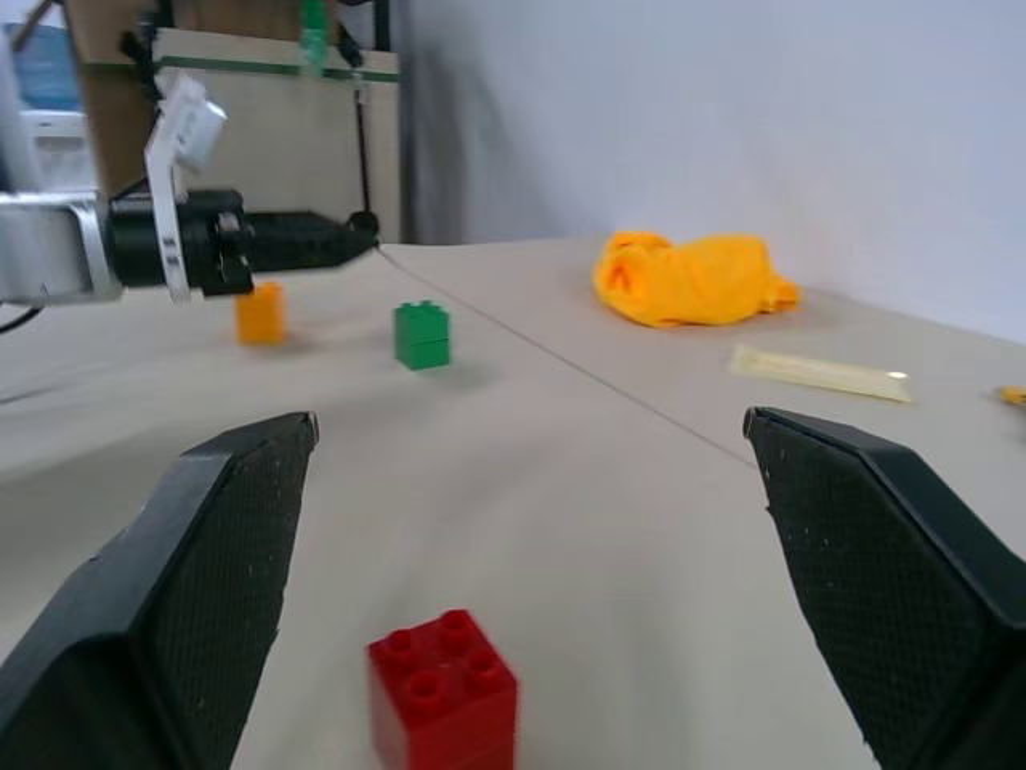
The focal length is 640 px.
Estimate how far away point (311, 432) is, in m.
0.104
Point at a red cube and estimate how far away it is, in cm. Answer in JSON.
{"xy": [444, 692], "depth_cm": 16.2}
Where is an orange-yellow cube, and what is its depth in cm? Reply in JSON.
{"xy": [260, 313], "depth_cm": 48.3}
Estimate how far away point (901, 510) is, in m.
0.066
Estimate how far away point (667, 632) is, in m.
0.229
